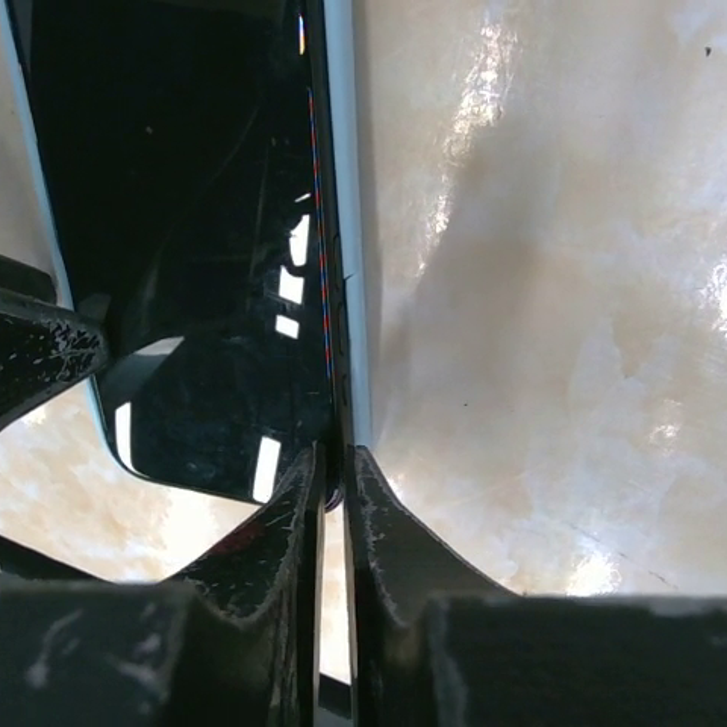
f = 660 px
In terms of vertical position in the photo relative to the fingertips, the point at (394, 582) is further down.
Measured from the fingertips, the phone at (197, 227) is 6cm away.
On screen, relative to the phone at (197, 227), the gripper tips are lower.
